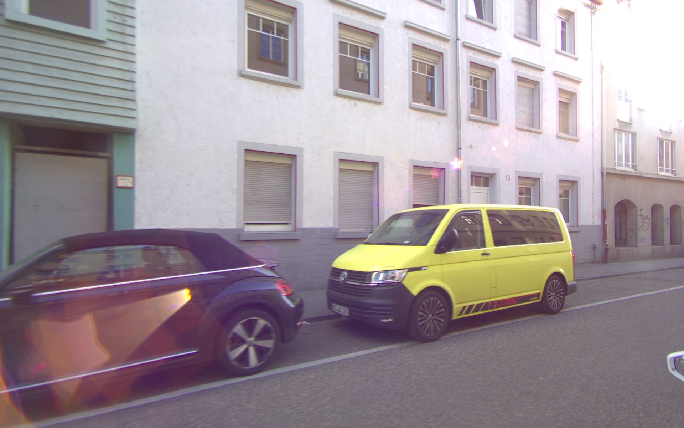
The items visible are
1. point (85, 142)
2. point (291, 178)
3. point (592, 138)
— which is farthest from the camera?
point (592, 138)

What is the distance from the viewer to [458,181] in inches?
390

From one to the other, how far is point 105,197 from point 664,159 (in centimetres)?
2171

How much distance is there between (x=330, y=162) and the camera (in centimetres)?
801

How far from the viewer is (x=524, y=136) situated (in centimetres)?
1151

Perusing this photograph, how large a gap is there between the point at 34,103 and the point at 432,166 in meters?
8.32

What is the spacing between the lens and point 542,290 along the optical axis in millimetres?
6100

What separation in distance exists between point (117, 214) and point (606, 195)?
1639 cm

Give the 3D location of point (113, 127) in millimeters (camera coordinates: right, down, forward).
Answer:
(-3867, -1440, 5874)

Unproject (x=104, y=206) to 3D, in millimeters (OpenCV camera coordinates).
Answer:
(-4170, -167, 6098)

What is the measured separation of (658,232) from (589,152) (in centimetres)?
635

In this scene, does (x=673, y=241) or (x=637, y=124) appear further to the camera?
(x=673, y=241)

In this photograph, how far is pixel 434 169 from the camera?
9860mm

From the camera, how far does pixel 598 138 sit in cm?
1374

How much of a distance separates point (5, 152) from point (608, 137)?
1805cm

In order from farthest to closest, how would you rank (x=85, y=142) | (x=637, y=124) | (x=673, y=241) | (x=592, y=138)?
(x=673, y=241)
(x=637, y=124)
(x=592, y=138)
(x=85, y=142)

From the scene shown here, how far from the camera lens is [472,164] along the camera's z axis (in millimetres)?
10331

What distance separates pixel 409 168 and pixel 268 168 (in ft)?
12.2

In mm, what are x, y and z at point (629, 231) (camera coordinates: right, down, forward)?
(12162, 623, 14962)

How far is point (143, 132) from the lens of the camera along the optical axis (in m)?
6.18

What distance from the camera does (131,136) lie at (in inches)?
237

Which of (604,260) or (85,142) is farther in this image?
(604,260)

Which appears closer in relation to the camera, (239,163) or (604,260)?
(239,163)
